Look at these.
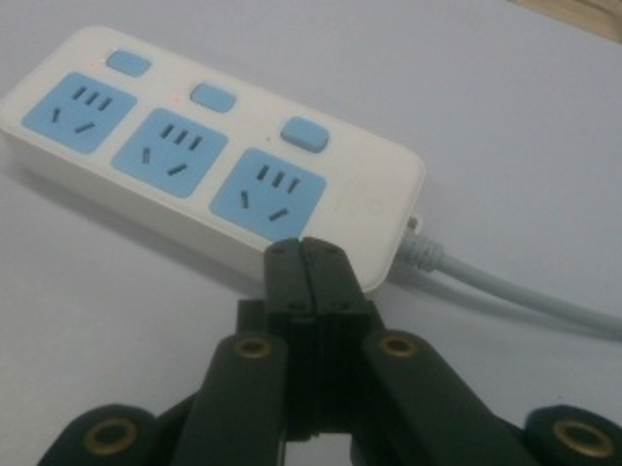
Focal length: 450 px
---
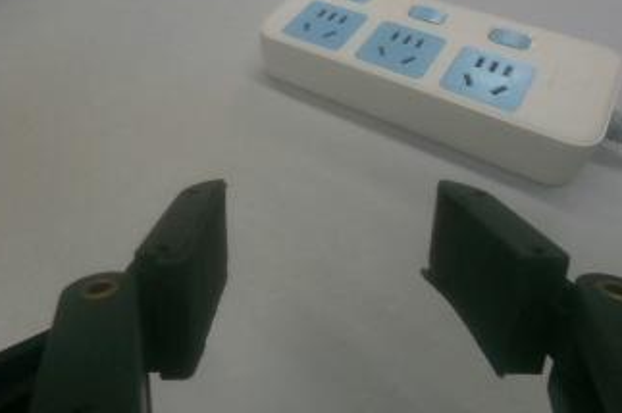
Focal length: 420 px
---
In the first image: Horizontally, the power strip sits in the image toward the left.
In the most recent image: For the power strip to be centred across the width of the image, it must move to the left.
